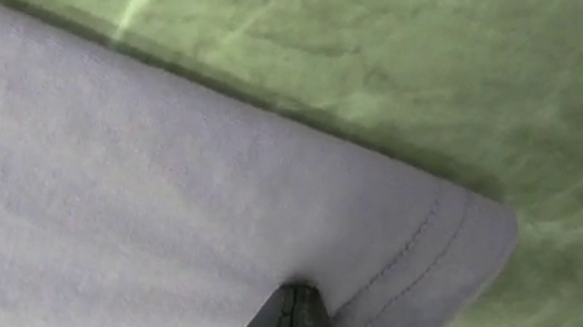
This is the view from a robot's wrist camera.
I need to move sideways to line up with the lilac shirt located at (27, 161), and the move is 51 mm left.
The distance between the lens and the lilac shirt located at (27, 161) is 125 mm.
